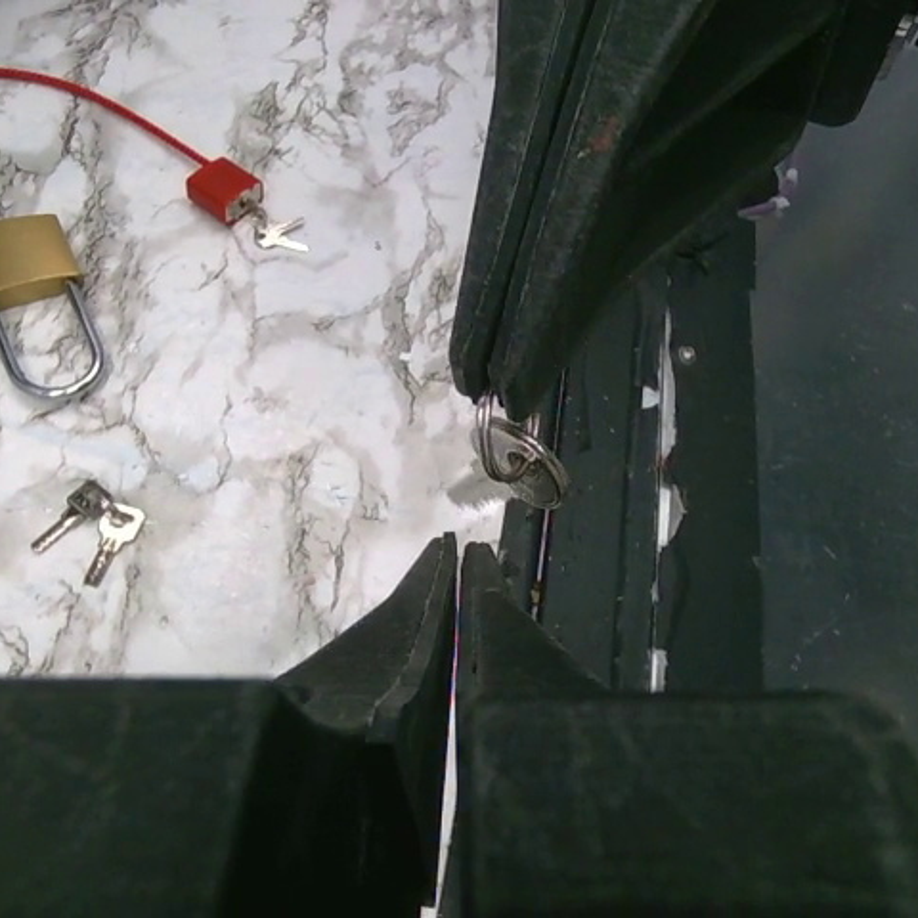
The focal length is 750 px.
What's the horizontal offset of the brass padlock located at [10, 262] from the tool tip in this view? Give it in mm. Close to 249mm left.
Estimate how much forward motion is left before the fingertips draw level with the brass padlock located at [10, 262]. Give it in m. Close to 0.254m.
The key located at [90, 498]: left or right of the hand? Left, as far as I can tell.
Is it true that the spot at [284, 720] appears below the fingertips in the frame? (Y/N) Y.
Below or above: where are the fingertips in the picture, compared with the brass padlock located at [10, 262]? In the picture, the fingertips are below the brass padlock located at [10, 262].
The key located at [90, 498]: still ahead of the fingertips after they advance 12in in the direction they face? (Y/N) N
